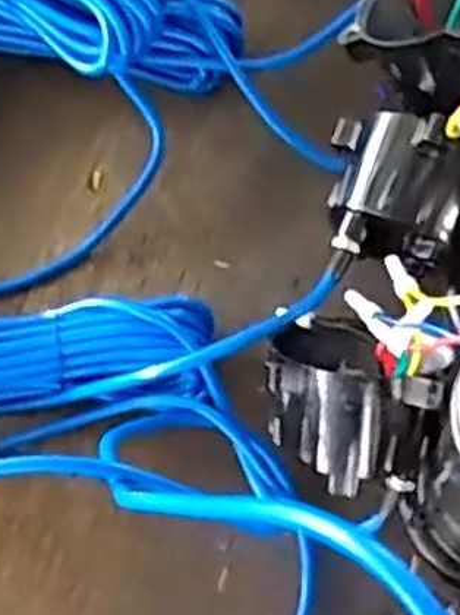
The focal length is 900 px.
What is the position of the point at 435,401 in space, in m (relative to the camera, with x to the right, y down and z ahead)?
(0.098, 0.045, 0.426)

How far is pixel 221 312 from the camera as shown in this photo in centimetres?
60.3

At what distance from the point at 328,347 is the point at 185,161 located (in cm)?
21.1

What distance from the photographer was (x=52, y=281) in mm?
622

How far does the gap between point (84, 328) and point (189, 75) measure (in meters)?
0.213

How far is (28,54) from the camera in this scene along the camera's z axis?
680 mm

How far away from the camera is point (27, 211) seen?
660 mm

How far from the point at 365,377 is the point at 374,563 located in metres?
0.269

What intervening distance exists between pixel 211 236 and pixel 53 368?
147mm

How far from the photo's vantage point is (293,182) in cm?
63.7

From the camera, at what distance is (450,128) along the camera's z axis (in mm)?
498

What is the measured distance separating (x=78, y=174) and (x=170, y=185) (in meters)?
0.070

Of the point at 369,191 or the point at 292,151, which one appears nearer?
the point at 369,191

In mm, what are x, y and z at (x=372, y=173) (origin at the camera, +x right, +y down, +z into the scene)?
(81, -74, 523)

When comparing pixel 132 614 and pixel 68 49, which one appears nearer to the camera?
pixel 132 614

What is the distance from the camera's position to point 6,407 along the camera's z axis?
1.849ft

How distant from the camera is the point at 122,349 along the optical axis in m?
0.542

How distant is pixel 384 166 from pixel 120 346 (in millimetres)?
184

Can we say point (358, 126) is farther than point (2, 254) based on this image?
No

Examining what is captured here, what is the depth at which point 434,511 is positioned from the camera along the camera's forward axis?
50.3 centimetres

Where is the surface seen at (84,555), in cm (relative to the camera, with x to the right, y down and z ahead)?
(-9.0, 15.3, 54.3)
